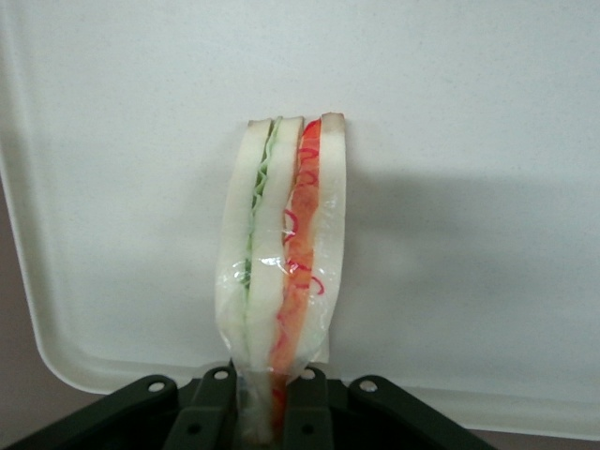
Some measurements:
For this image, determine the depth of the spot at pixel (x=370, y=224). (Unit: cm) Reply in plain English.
In this image, the depth of the spot at pixel (x=370, y=224) is roughly 19.5 cm.

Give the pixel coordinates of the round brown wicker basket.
This photo doesn't show any round brown wicker basket.

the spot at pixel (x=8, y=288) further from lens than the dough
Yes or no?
I'd need a view that shows the dough, and this one doesn't.

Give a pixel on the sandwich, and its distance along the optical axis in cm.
(x=281, y=272), 12.0 cm

